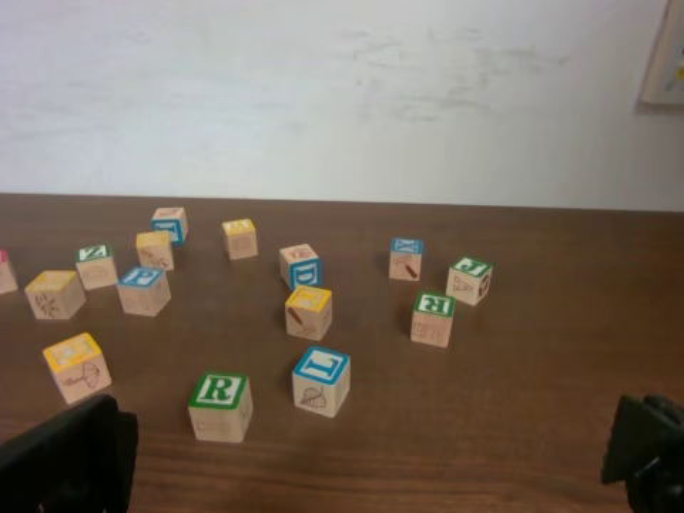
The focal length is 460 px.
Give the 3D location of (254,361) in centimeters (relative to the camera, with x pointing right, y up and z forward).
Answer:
(-6.9, -8.3, 36.7)

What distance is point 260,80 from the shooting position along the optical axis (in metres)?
0.580

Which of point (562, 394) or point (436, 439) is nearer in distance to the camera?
point (436, 439)

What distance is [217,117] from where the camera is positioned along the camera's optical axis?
1.983ft

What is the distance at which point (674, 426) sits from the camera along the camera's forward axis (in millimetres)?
72

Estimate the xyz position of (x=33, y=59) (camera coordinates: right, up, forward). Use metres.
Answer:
(-0.383, 0.246, 0.575)

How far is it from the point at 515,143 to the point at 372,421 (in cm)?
44.7

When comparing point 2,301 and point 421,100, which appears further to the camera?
point 421,100

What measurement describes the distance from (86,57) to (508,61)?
1.707 feet

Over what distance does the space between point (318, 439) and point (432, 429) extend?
77mm

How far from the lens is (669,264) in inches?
20.13

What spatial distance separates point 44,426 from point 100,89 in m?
0.629

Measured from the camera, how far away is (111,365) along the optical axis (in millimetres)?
362

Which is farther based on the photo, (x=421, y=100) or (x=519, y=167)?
(x=519, y=167)

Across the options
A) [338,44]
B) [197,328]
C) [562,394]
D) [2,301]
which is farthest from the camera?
[338,44]

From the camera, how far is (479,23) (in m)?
0.540

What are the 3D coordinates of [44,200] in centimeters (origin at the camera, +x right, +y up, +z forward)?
(-41.5, 7.9, 64.9)

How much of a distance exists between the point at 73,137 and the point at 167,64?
0.172m

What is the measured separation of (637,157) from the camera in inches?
24.04

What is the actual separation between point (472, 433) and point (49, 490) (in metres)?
0.286

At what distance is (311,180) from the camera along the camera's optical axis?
2.120ft

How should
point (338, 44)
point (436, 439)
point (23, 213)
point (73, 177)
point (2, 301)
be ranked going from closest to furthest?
point (436, 439) < point (2, 301) < point (338, 44) < point (23, 213) < point (73, 177)

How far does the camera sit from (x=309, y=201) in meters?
0.659
